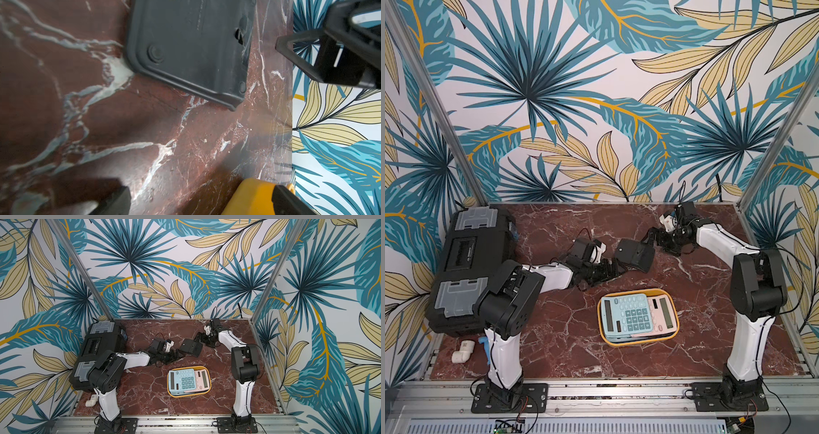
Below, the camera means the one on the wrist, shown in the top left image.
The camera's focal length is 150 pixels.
[request] Relative to the gripper's current aim, how far over and up or down is the box at pixel (x=248, y=212)?
1. right: 2.1in, up: 3.5in
2. left: 2.1in, down: 3.5in
3. left: 2.1in, up: 3.5in
4. right: 2.1in, down: 3.5in
[reply] 4. right: 2.1in, down: 3.5in
[request] Operator question: how far should I jog the arm left/right and up/down to center on the calculator at pixel (x=191, y=36)?
1. left: 0.3in, up: 3.2in
2. left: 0.3in, down: 3.2in
[reply] 1. left: 0.3in, up: 3.2in
[request] Forward distance along the gripper's pointing direction, fingertips to the calculator at pixel (x=191, y=36)?
1. 1.3in
2. 2.4in
3. 0.7in
[reply] 2. 2.4in
[request] Estimate the distance between the camera and the box at pixel (x=248, y=212).
1. 63.0in
2. 29.8in
3. 6.7in
4. 14.1in
[reply] 3. 6.7in
